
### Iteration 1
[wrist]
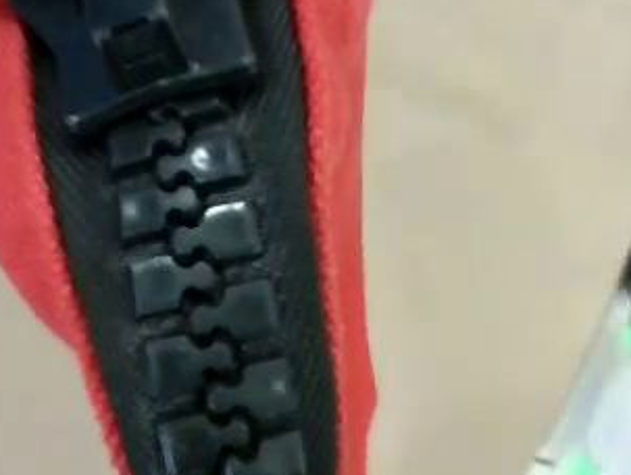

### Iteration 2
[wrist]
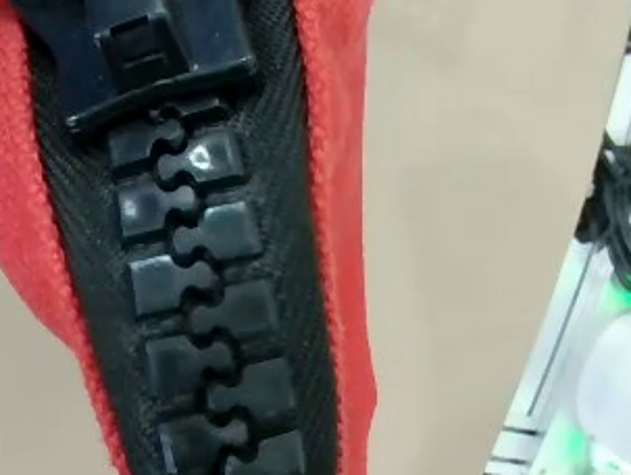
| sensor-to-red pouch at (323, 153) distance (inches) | 3.3 |
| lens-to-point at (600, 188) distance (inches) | 23.5 |
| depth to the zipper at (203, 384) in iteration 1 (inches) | 3.0 |
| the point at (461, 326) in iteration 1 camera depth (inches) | 17.3 |
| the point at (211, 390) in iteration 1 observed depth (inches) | 3.0 |
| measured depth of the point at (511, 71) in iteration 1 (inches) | 16.1 |
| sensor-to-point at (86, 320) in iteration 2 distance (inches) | 3.1 |
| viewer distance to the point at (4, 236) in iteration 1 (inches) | 3.3 |
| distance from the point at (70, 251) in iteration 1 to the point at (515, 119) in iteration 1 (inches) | 14.6 |
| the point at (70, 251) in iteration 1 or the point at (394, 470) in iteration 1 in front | point at (70, 251) in iteration 1 |
